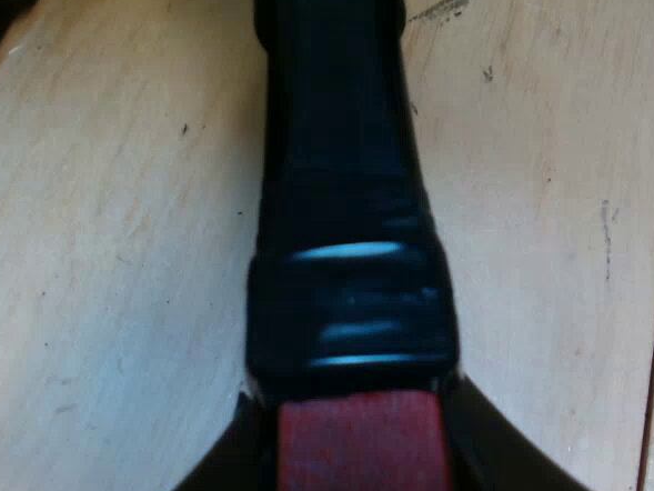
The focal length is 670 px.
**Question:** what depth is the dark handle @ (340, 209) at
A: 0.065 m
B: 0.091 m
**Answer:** B

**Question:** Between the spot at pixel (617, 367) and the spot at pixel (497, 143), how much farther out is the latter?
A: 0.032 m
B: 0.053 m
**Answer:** A

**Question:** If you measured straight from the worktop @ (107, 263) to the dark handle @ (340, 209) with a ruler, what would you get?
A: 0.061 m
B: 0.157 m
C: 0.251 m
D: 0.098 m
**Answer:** B

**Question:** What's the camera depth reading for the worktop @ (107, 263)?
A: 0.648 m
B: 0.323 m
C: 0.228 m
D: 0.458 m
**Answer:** C

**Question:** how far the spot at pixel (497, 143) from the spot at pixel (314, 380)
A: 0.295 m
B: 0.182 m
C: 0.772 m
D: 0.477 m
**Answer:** B

